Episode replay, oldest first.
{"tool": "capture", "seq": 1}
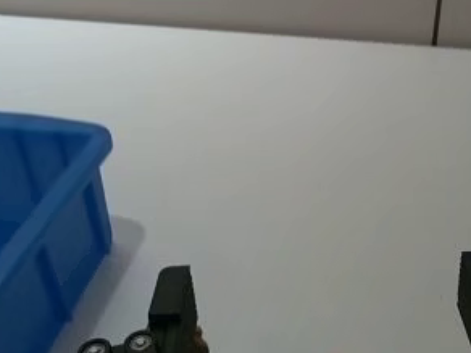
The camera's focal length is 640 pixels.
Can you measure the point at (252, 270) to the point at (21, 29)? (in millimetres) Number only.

363

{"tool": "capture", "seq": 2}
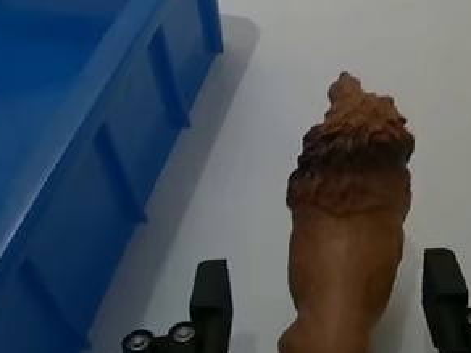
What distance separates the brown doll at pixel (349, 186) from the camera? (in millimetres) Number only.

160

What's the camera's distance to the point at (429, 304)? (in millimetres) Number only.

161

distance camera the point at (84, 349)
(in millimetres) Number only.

205

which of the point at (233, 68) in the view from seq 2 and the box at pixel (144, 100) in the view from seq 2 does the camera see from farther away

point at (233, 68) in the view from seq 2

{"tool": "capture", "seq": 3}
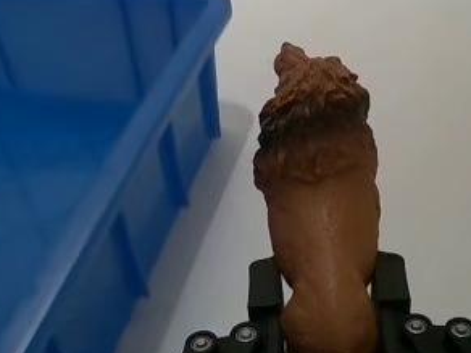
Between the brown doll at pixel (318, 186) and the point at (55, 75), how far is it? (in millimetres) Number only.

213

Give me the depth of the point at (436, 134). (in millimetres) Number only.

313

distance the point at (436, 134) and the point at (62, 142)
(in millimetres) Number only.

185

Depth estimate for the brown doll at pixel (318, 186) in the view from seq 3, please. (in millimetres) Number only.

161

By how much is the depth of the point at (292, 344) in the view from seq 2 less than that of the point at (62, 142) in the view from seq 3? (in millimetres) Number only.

171

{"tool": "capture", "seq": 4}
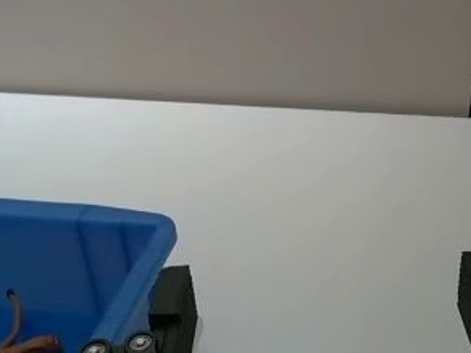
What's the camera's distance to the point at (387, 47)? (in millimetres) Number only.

528

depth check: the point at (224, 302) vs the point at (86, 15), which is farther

point at (86, 15)

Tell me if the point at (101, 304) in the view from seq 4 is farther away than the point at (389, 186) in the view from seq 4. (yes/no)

No.

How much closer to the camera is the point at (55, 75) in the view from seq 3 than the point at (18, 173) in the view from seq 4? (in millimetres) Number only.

183

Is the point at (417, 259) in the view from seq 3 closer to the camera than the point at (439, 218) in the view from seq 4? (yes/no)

Yes.

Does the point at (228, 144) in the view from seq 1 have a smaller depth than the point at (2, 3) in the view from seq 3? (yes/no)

No.

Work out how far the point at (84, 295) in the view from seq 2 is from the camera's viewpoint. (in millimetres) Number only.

202

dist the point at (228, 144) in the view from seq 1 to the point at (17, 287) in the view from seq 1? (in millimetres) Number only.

198

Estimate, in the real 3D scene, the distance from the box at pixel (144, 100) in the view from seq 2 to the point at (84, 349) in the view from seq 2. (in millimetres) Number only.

80

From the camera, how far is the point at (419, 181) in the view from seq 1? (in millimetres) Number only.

400

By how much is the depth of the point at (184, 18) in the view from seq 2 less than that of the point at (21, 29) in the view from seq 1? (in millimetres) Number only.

351

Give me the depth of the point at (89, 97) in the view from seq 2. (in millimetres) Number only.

176

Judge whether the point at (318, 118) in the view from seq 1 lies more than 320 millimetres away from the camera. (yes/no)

Yes.

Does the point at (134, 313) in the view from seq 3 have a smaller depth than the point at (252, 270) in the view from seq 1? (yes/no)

Yes.

